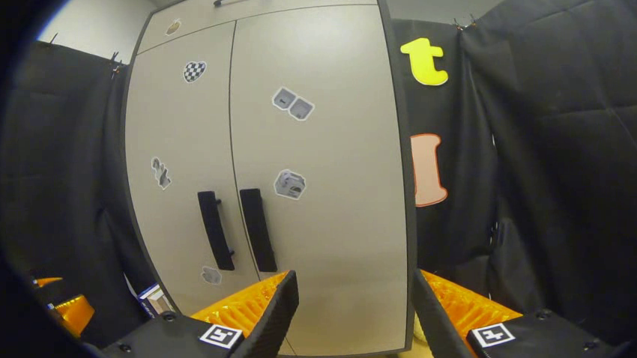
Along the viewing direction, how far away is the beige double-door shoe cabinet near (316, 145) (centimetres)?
32.5 cm

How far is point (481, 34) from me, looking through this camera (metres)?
0.584 m

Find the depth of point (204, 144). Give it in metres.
0.343 m

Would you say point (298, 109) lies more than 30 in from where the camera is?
No

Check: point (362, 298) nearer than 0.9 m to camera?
Yes

